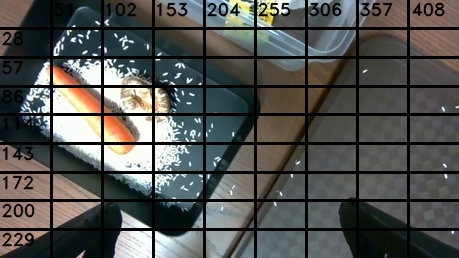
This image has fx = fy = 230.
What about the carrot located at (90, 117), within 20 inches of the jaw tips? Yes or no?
yes

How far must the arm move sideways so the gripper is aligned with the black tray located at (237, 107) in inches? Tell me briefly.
0.3 inches to the right, approximately.

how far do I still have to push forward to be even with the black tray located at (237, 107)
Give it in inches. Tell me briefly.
Approximately 7.9 inches.

